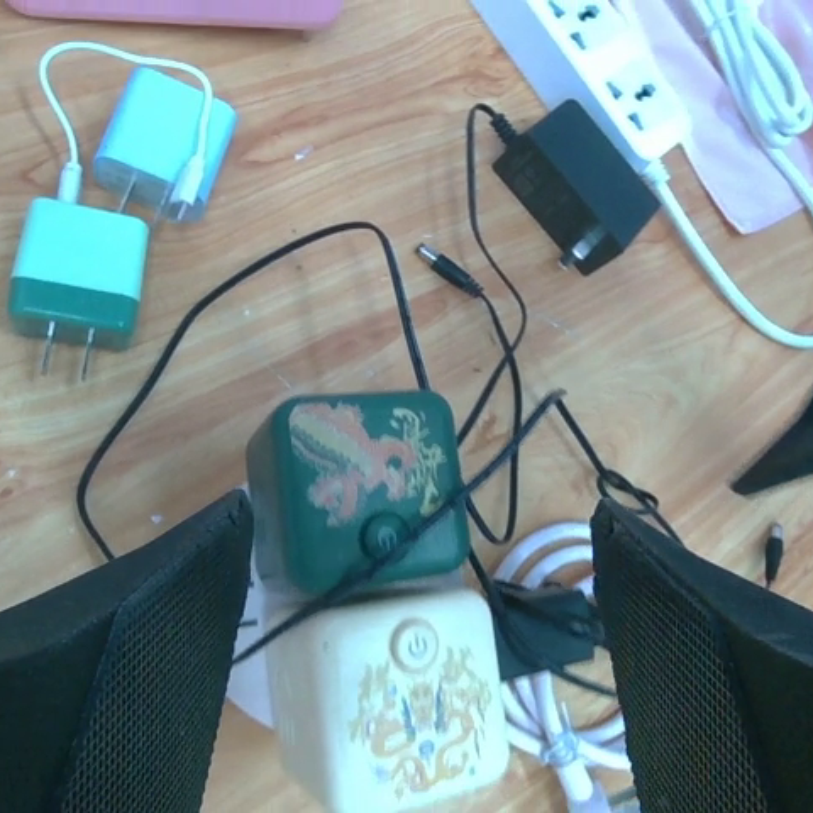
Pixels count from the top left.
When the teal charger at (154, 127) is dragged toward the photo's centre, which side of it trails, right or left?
Left
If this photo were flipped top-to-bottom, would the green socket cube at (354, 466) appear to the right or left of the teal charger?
Right
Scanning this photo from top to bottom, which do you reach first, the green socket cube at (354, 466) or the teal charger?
The teal charger
